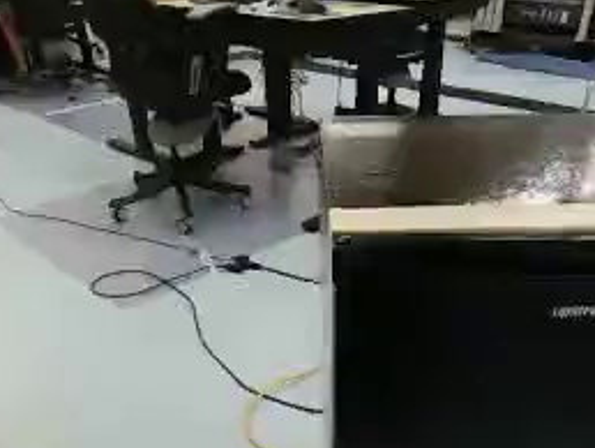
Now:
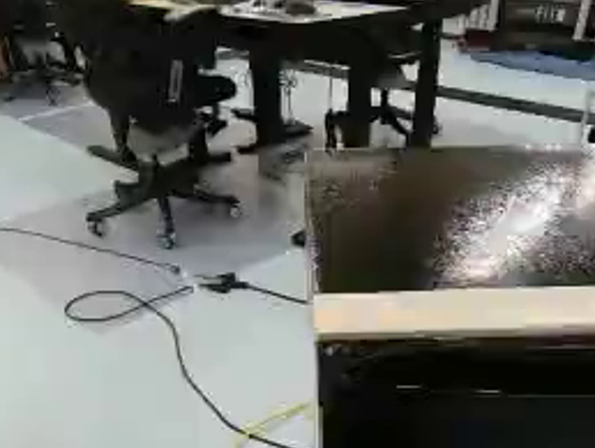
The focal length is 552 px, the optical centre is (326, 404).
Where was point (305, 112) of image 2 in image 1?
[314, 109]
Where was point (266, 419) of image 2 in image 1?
[278, 381]
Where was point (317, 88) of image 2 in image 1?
[326, 87]
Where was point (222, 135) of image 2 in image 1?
[236, 129]
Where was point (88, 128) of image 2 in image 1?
[107, 123]
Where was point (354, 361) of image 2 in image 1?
[366, 254]
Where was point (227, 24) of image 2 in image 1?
[243, 22]
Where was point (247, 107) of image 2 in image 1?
[260, 104]
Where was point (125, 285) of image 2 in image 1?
[146, 265]
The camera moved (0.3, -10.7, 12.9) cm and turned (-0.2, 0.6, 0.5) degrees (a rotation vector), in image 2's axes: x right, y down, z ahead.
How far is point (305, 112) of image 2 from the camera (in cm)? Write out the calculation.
In image 1: (314, 109)
Lens distortion: small
With the camera's turn undone = (314, 109) rotated by (0.2, -0.6, -0.5) degrees = (306, 107)
Disparity in y = 107 - 112 = -5 px, too small to triangulate
Estimated depth: about 374.2 cm
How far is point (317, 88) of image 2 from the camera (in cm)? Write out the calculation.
In image 1: (326, 87)
Lens distortion: small
With the camera's turn undone = (326, 87) rotated by (0.2, -0.6, -0.5) degrees = (317, 84)
Disparity in y = 84 - 88 = -4 px, too small to triangulate
Estimated depth: about 412.5 cm
